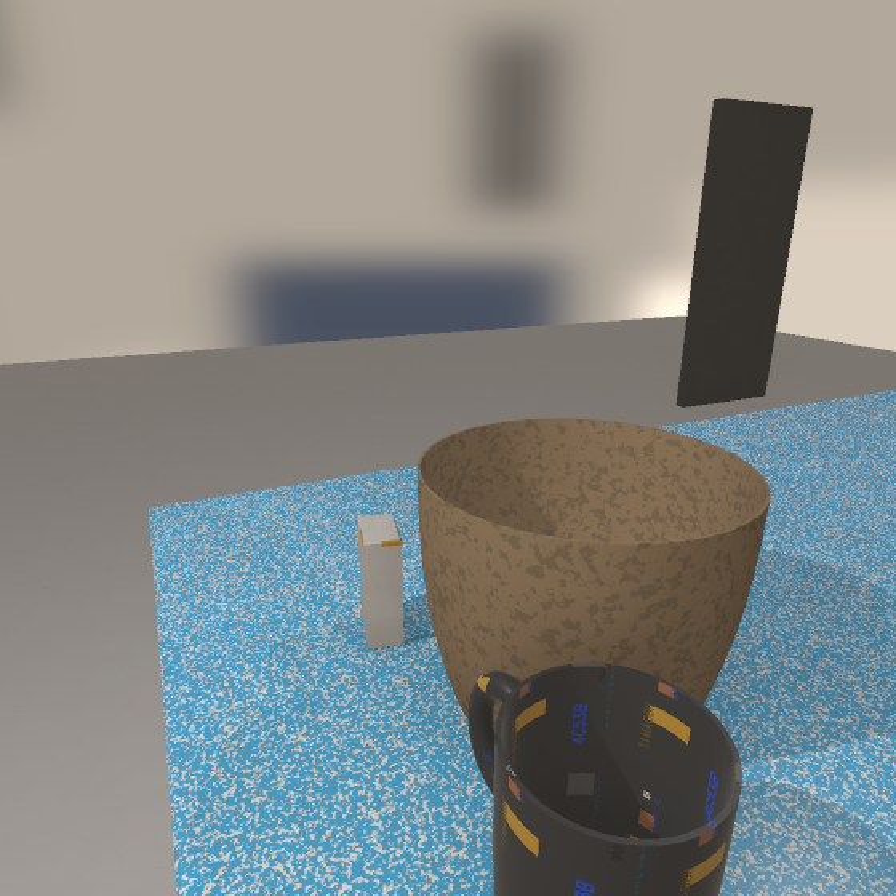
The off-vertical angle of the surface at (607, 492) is 4°.
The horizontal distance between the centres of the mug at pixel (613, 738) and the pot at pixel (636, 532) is 4.9 inches.
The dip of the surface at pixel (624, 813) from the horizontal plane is 88°.
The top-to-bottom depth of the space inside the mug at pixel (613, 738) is 2.9 inches.
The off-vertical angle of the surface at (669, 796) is 1°.
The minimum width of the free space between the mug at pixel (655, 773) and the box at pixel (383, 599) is 4.1 inches.
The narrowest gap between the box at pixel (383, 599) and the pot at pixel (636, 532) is 0.7 inches.
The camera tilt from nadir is 71°.
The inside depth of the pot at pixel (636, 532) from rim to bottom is 4.5 inches.
